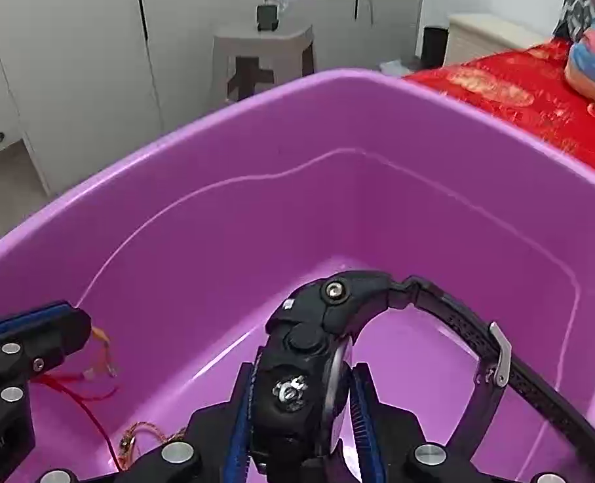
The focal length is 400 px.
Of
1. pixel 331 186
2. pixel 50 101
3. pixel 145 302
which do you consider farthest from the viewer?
pixel 50 101

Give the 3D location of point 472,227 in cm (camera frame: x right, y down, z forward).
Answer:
(12.9, -1.3, 28.0)

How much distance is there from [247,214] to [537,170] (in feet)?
0.661

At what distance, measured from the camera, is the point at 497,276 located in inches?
10.93

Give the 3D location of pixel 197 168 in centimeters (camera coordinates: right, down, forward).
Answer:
(-6.0, -4.5, 23.8)

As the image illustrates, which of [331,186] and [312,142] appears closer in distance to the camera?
[312,142]

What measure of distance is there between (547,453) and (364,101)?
26.0 cm

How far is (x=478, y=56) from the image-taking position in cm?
146.3

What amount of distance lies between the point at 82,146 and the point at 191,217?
136.2 centimetres

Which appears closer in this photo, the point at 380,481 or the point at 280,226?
the point at 380,481

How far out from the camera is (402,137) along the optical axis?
292 millimetres

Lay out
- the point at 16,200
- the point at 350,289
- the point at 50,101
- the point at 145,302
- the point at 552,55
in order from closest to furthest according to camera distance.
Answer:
the point at 350,289, the point at 145,302, the point at 552,55, the point at 50,101, the point at 16,200

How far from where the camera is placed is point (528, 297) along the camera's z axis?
0.853 ft

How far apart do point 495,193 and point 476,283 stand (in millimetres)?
78

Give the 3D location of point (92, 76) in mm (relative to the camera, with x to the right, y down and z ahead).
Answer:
(-716, -596, 1204)

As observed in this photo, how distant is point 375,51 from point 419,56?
353 millimetres

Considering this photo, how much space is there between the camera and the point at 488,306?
11.57 inches

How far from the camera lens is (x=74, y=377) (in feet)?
0.723

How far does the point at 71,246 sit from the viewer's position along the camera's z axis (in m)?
0.193

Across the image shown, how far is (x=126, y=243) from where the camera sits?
0.728 feet

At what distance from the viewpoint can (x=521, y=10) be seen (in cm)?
151.5

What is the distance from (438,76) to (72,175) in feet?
4.308
